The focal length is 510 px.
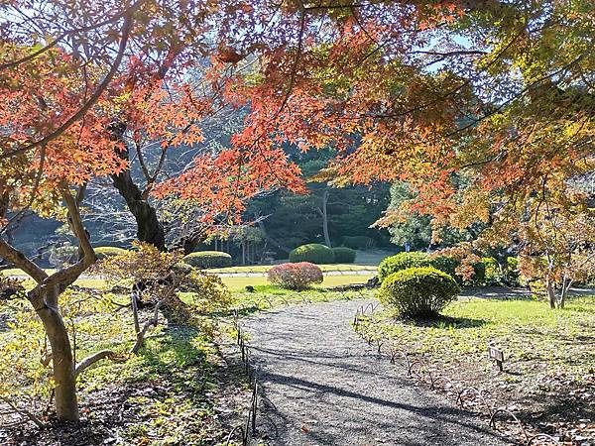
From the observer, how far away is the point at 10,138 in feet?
9.97

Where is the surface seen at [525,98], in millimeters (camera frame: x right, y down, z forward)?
(2150, -1176, 4840)

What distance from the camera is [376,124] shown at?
16.1 ft

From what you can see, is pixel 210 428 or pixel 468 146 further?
pixel 468 146

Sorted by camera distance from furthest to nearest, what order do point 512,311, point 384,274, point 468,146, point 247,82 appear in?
1. point 384,274
2. point 512,311
3. point 468,146
4. point 247,82

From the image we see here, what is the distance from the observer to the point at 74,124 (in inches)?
153

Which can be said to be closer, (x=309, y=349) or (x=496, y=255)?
(x=309, y=349)

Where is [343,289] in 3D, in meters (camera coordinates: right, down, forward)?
(1.59, 2.31, 17.67)

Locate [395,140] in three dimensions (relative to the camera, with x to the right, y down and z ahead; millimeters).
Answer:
(955, -810, 5012)

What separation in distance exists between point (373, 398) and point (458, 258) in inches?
358

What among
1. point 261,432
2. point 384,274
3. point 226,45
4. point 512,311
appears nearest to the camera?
point 226,45

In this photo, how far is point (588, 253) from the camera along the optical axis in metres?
11.6

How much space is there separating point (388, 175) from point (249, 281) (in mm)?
14503

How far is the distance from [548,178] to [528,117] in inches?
83.5

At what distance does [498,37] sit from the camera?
470cm

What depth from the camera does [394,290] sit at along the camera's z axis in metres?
9.98

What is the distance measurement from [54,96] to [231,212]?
8.24 ft

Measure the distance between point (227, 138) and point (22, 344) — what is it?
2443cm

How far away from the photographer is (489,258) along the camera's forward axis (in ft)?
57.9

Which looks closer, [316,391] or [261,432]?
[261,432]

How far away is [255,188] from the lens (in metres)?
5.77

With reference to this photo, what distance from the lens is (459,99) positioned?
426 cm

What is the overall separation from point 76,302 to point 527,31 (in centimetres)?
466
